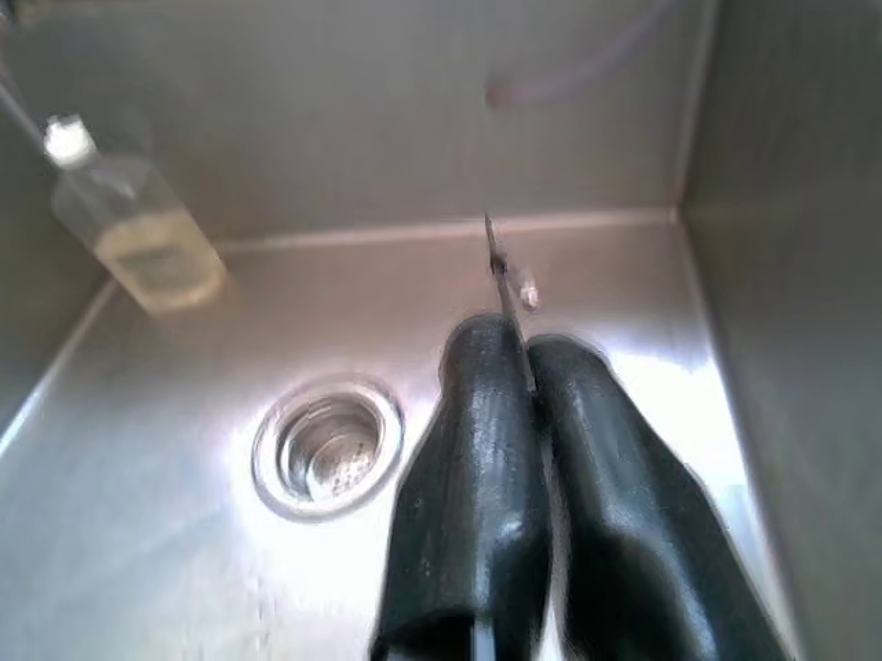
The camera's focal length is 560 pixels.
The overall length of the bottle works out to 166 mm.
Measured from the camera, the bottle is 420 mm away.
